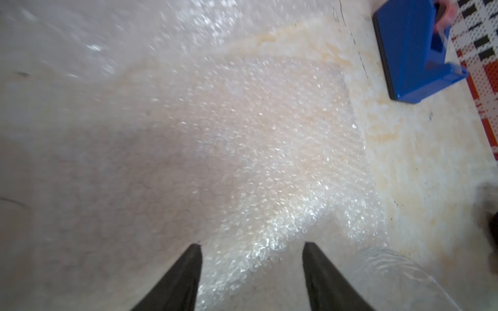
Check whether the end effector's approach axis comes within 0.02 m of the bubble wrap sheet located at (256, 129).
no
